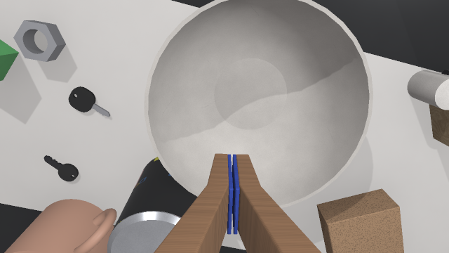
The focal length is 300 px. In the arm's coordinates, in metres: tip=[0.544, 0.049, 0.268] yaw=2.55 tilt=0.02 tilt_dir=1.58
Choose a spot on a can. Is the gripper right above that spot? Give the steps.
Can: at (149, 211)
Spot straight below the gripper: (224, 87)
Gap right in the image ≈ -0.053 m
Gap up in the image ≈ -0.072 m
Image right, in the arm's axes = (cos(yaw), sin(yaw)) = (cos(2.55), sin(2.55)) = (-0.830, 0.558)
Image up, in the arm's axes = (-sin(yaw), cos(yaw)) = (-0.558, -0.830)
Move = gap right × image right + gap up × image up = -0.053 × (-0.830, 0.558) + (-0.072) × (-0.558, -0.830) = (0.084, 0.030) m
Goal = tip + move = (0.544, 0.049) + (0.084, 0.030) = (0.628, 0.079) m
Length of the move = √(0.084² + 0.030²) = 0.089 m
Lined up (within 0.02 m)? 0.089 ≥ 0.02, so no
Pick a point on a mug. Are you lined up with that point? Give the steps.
Mug: at (67, 229)
Spot straight below the gripper: (224, 87)
Gap right in the image ≈ -0.149 m
Gap up in the image ≈ -0.135 m
Image right, in the arm's axes = (cos(yaw), sin(yaw)) = (cos(2.55), sin(2.55)) = (-0.830, 0.558)
Image up, in the arm's axes = (-sin(yaw), cos(yaw)) = (-0.558, -0.830)
Move = gap right × image right + gap up × image up = -0.149 × (-0.830, 0.558) + (-0.135) × (-0.558, -0.830) = (0.199, 0.029) m
Goal = tip + move = (0.544, 0.049) + (0.199, 0.029) = (0.743, 0.078) m
Length of the move = √(0.199² + 0.029²) = 0.201 m
Lined up (within 0.02 m)? 0.201 ≥ 0.02, so no
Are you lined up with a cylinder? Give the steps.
Cylinder: at (430, 88)
Spot straight below the gripper: (224, 87)
Gap right in the image ≈ 0.183 m
Gap up in the image ≈ 0.010 m
Image right, in the arm's axes = (cos(yaw), sin(yaw)) = (cos(2.55), sin(2.55)) = (-0.830, 0.558)
Image up, in the arm's axes = (-sin(yaw), cos(yaw)) = (-0.558, -0.830)
Move = gap right × image right + gap up × image up = 0.183 × (-0.830, 0.558) + 0.010 × (-0.558, -0.830) = (-0.157, 0.094) m
Goal = tip + move = (0.544, 0.049) + (-0.157, 0.094) = (0.387, 0.143) m
Length of the move = √((-0.157)² + 0.094²) = 0.183 m
Lined up (within 0.02 m)? 0.183 ≥ 0.02, so no
